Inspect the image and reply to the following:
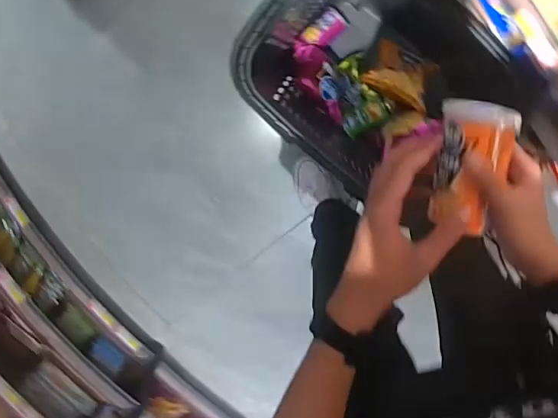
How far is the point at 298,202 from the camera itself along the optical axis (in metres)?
1.277

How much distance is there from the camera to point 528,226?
35.6cm

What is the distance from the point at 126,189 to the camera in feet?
5.030

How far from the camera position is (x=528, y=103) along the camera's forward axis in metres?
0.866

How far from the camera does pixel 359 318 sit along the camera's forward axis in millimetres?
394

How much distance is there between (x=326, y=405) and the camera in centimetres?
40.4

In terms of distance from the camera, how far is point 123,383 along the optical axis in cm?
132.1

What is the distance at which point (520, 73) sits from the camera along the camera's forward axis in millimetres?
809

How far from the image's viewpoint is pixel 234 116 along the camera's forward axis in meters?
1.273
